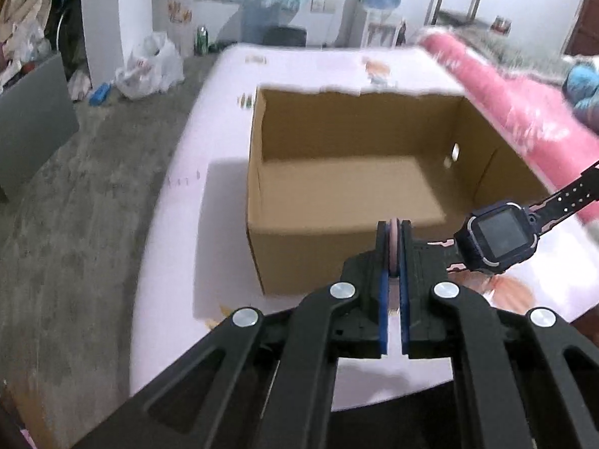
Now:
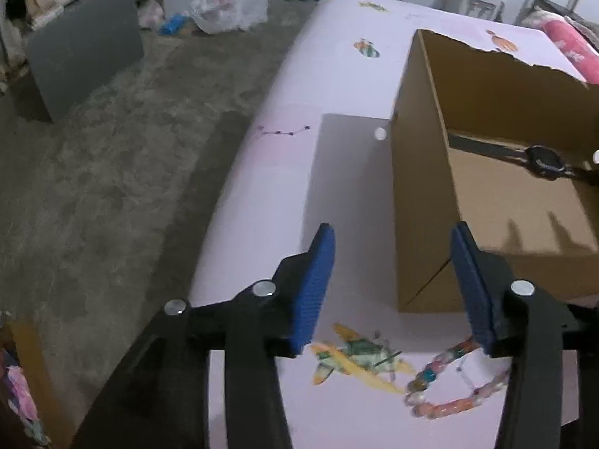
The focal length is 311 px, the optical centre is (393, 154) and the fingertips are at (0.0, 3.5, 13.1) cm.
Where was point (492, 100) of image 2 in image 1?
[331, 127]
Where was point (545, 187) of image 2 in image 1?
[399, 187]
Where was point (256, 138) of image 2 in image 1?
[163, 187]
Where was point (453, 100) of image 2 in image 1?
[288, 137]
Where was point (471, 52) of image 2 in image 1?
[300, 96]
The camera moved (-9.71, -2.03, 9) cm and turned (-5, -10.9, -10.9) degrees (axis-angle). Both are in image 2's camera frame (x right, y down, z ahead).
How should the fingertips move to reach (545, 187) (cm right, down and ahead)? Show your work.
In image 1: (399, 187)
Lens distortion: too large to triangulate
Depth by eye ≈ 32.2 cm
Right of the camera ≈ 17.3 cm
Down from the camera ≈ 3.7 cm
From the fingertips = (right, down, depth) - fingertips = (17.3, 3.7, 32.2) - (0.0, 3.5, 13.1) = (17.3, 0.2, 19.1) cm
Between the fingers? no
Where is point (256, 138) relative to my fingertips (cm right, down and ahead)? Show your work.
In image 1: (163, 187)
Lens distortion: too large to triangulate
Depth by eye ≈ 28.2 cm
Right of the camera ≈ -13.4 cm
Down from the camera ≈ -1.5 cm
From the fingertips = (right, down, depth) - fingertips = (-13.4, -1.5, 28.2) - (0.0, 3.5, 13.1) = (-13.4, -5.0, 15.1) cm
Between the fingers? no
